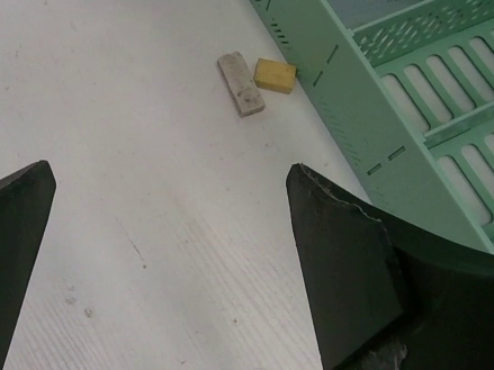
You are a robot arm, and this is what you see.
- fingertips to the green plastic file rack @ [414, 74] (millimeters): 309
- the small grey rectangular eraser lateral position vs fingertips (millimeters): right by 46
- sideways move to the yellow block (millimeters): right by 76
